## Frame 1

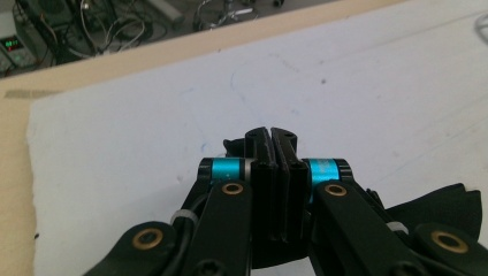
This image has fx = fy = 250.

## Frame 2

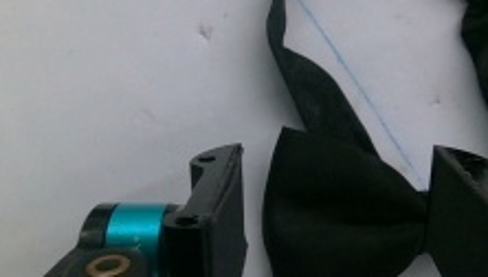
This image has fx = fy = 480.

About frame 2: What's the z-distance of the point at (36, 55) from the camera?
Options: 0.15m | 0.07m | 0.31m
0.15m
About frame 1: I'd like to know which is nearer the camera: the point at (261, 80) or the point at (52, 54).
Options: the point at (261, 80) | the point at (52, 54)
the point at (261, 80)
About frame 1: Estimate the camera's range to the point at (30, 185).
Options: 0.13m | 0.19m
0.19m
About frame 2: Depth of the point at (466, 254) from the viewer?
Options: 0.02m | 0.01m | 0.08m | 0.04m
0.08m
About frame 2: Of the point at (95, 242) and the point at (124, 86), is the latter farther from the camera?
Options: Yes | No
Yes
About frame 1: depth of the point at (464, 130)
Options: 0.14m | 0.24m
0.24m
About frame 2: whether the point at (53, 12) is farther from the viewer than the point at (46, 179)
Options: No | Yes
Yes
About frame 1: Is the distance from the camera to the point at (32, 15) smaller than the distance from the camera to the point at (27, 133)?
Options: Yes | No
No
